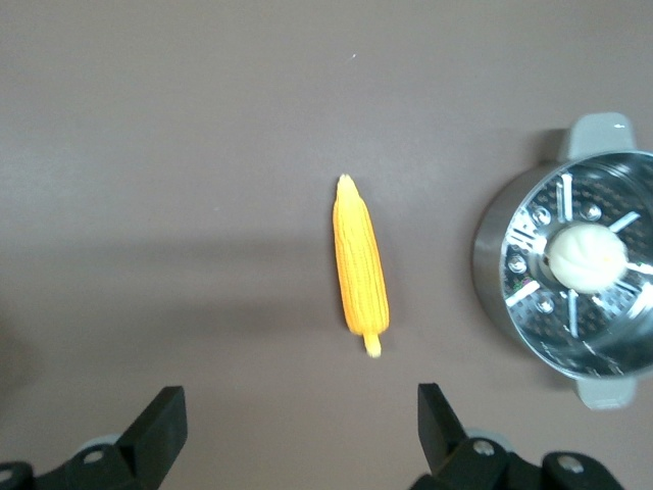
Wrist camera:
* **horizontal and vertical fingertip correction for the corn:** 1.7 in to the right and 0.9 in up.
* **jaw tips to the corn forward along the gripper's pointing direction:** 10.4 in.
